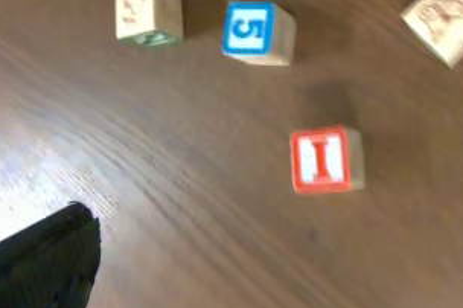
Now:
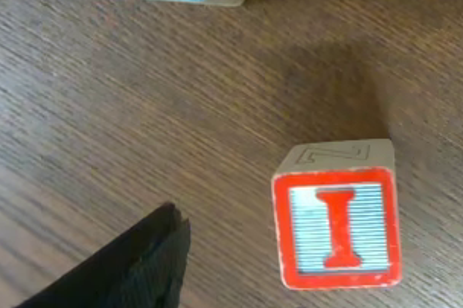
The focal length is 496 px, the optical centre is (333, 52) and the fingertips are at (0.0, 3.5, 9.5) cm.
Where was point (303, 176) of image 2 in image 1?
[306, 134]
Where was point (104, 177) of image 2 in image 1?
[218, 156]
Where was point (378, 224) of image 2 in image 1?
[338, 158]
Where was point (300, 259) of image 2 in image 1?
[302, 177]
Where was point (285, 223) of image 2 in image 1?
[296, 158]
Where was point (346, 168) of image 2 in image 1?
[324, 129]
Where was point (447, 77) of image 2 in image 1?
[388, 96]
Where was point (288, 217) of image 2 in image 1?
[298, 155]
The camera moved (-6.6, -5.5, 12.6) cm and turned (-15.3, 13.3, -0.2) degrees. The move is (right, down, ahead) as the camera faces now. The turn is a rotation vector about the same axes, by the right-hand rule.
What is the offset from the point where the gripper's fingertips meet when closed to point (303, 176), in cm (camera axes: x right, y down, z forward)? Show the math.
In image 1: (306, 134)
Lens distortion: small
Corrected for the turn = (306, 134) rotated by (15.3, -13.3, 0.2) degrees = (187, 0)
Shift in y = 0 - 176 = -176 px
Pixels from centre = 0 - 52 = -52 px
Depth = (focal length · move down - pixels from centre · move ahead) / shift = (496 · (-5.5) - (-52) · 12.6) / (-176) = (-2728 - (-655.2)) / (-176) = -2072.8 / (-176) = 11.8 cm
Right of the camera = (x - centre x) · depth / focal length = (303 - 333) · 11.8 / 496 = -0.7 cm
Down from the camera = (y - centre y) · depth / focal length = (176 - 52) · 11.8 / 496 = 3.0 cm
From the fingertips = (right, down, depth) - fingertips = (-0.7, 3.0, 11.8) - (0.0, 3.5, 9.5) = (-0.7, -0.5, 2.3) cm
Would the fingertips close on that exact spot? no
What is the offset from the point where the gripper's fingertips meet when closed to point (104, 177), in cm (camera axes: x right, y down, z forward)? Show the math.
In image 1: (218, 156)
Lens distortion: small
Corrected for the turn = (218, 156) rotated by (15.3, -13.3, 0.2) degrees = (90, 24)
Shift in y = 24 - 177 = -153 px
Pixels from centre = 24 - 52 = -28 px
Depth = (focal length · move down - pixels from centre · move ahead) / shift = (496 · (-5.5) - (-28) · 12.6) / (-153) = (-2728 - (-352.8)) / (-153) = -2375.2 / (-153) = 15.5 cm
Right of the camera = (x - centre x) · depth / focal length = (104 - 333) · 15.5 / 496 = -7.2 cm
Down from the camera = (y - centre y) · depth / focal length = (177 - 52) · 15.5 / 496 = 3.9 cm
From the fingertips = (right, down, depth) - fingertips = (-7.2, 3.9, 15.5) - (0.0, 3.5, 9.5) = (-7.2, 0.4, 6.0) cm
Would the fingertips close on that exact spot? no
